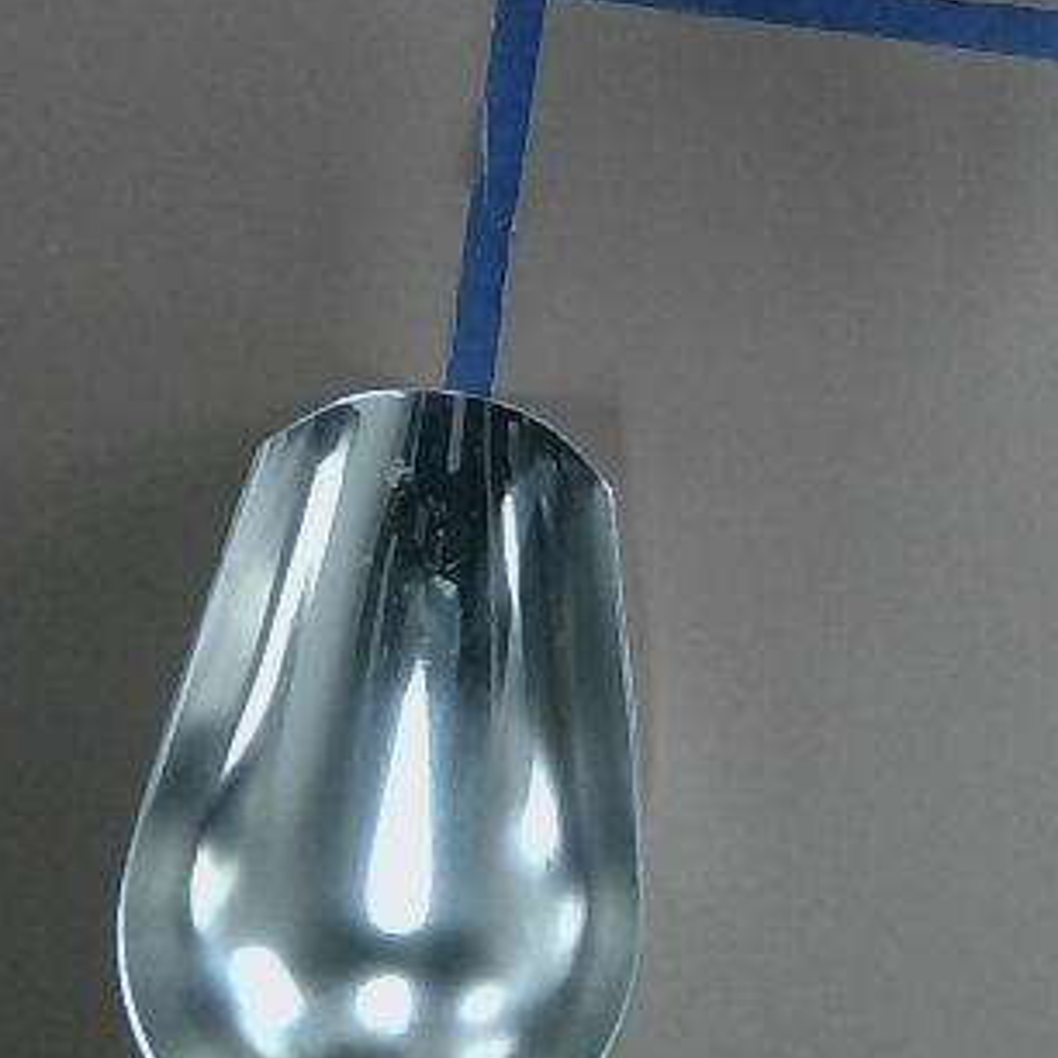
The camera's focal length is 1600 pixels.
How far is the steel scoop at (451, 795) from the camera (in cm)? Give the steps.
Real size ≈ 9.6 cm
Opposite edges: (143, 795), (637, 795)
Size in the image = 637 - 143 = 494 px
Distance from the camera = focal length · real size / size in the image = 1600 · 9.6 / 494 = 31.1 cm
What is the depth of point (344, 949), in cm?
30.9
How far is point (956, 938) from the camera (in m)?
0.335
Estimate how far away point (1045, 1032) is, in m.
0.336
